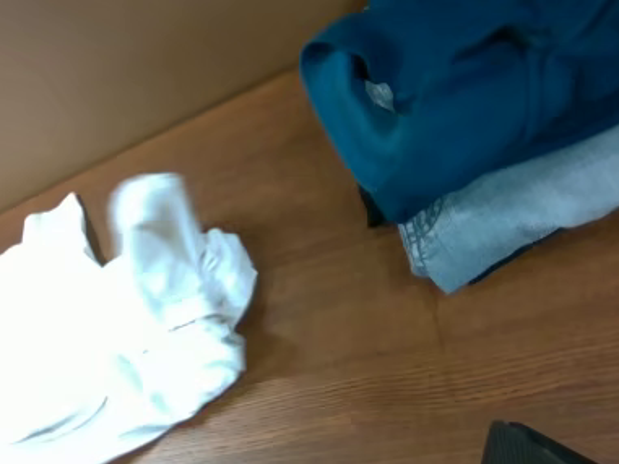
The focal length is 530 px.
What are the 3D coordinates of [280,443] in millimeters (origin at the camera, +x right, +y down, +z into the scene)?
(-23, 162, 395)

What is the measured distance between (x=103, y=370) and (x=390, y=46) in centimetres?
35.6

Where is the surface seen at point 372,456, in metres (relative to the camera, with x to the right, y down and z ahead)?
(0.043, 0.157, 0.369)

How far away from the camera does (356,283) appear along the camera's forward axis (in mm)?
436

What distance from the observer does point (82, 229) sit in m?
0.583

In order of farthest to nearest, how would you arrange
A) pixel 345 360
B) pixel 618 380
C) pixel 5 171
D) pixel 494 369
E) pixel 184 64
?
pixel 5 171
pixel 184 64
pixel 345 360
pixel 494 369
pixel 618 380

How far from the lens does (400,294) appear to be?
417 mm

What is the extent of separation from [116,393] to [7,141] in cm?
34.6

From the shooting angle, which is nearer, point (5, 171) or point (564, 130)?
point (564, 130)

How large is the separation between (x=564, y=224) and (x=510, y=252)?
0.037 m

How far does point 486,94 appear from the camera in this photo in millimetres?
346

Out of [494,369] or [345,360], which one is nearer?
[494,369]

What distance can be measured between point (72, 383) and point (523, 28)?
46.0cm

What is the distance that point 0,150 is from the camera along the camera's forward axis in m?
0.589

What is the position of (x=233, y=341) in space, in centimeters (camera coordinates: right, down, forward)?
(-6.2, 8.9, 41.9)

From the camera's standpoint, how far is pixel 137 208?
0.418 meters

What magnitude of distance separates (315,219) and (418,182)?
156 millimetres

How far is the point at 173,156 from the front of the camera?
59.6 cm

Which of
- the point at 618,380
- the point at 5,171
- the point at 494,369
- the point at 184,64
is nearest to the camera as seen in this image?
the point at 618,380

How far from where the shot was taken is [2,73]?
0.502m

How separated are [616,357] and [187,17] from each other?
44.5cm

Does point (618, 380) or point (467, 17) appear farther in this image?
point (467, 17)

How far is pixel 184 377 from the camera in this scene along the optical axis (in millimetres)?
417
